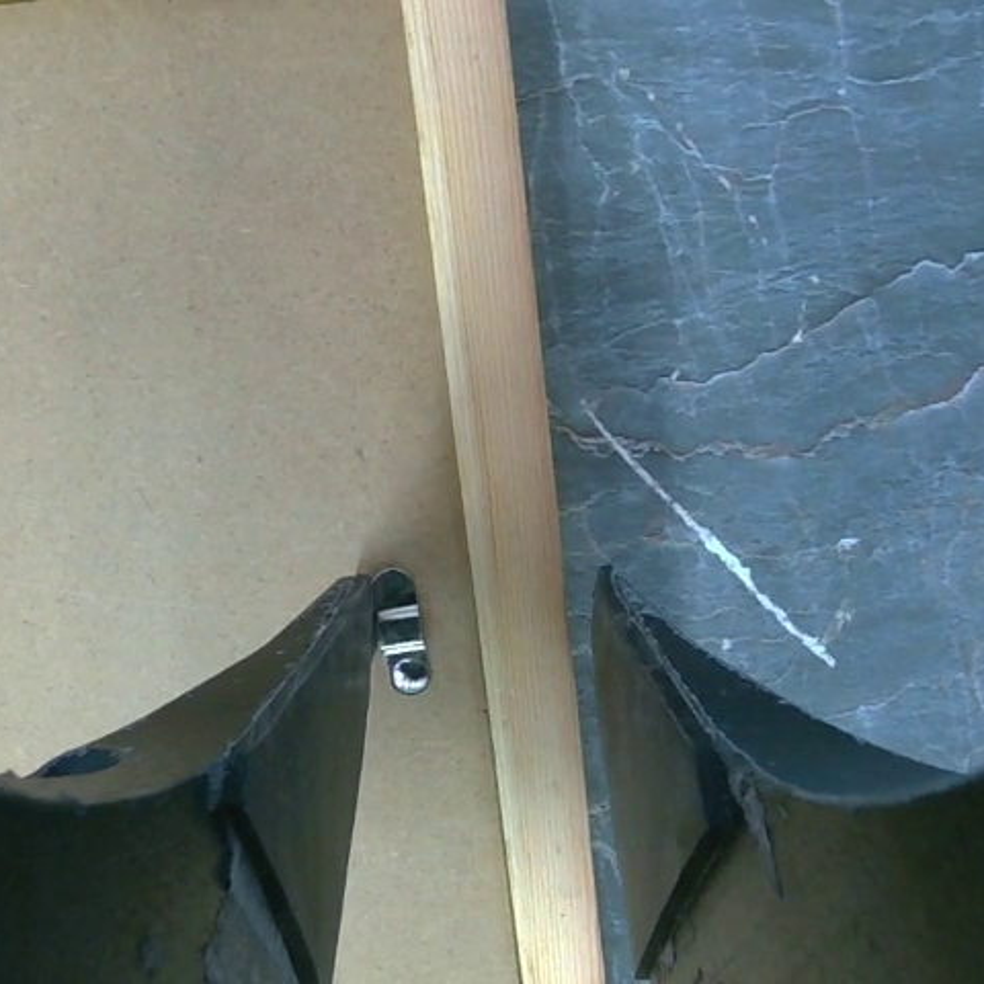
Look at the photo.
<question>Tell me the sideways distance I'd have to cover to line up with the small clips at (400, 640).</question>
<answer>Something like 15 mm left.</answer>
